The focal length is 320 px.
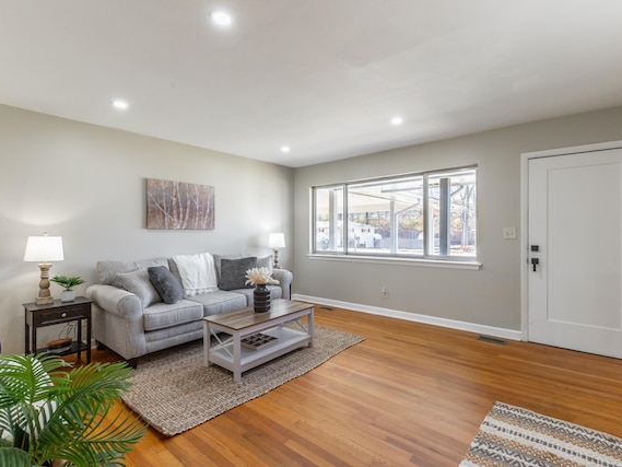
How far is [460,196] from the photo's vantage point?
154 inches

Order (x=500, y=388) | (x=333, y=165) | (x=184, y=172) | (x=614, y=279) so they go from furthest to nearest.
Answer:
(x=333, y=165), (x=184, y=172), (x=614, y=279), (x=500, y=388)

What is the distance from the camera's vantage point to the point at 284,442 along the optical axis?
6.03ft

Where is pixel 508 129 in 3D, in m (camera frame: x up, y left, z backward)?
(1.14, -2.18, -3.46)

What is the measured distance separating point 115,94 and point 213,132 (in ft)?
3.71

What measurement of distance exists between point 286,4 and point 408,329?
3462mm

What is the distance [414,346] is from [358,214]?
2292 mm

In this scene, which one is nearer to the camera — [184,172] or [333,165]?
[184,172]

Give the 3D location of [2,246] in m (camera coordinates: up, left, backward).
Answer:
(-0.12, 2.75, -2.91)

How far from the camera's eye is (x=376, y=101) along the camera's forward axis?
2.79 meters

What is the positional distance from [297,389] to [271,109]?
2438mm

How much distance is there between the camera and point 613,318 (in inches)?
115

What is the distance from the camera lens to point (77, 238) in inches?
131

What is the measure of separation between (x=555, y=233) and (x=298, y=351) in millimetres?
2869

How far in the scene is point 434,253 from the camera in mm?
4124

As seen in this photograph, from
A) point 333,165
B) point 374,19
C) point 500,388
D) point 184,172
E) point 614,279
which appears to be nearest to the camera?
point 374,19

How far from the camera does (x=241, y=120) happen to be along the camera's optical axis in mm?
3288

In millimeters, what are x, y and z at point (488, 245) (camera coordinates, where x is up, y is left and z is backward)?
(-137, -2042, -3622)

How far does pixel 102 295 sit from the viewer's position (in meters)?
2.99

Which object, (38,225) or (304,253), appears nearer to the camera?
(38,225)

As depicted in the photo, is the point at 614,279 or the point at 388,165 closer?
the point at 614,279

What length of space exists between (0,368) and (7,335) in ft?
9.67

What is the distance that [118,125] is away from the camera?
3.46 metres
